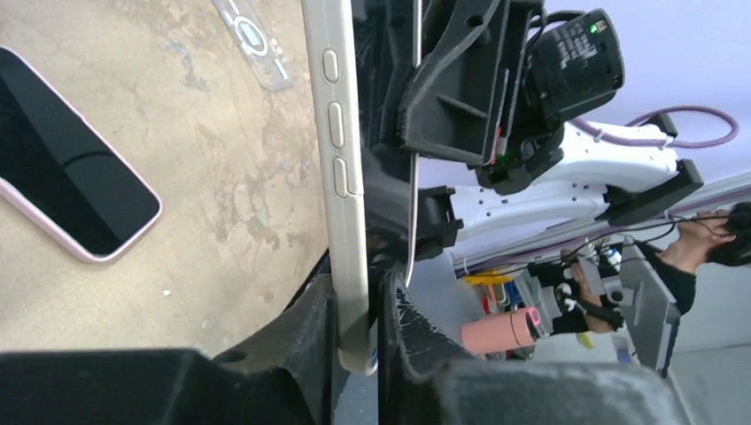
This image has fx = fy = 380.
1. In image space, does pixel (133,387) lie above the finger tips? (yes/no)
no
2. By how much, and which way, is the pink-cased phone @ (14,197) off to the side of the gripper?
8.7 in left
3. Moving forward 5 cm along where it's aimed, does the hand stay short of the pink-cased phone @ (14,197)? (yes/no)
yes
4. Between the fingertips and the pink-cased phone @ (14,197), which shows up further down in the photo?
the fingertips
